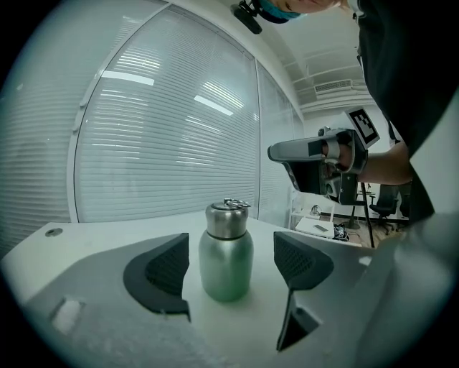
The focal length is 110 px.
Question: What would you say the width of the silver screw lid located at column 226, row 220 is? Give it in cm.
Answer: 4.9 cm

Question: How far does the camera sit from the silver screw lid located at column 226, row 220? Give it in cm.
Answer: 11.7 cm

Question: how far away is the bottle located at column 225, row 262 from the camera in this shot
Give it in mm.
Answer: 112 mm

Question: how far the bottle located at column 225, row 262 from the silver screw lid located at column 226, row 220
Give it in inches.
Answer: 2.1 in

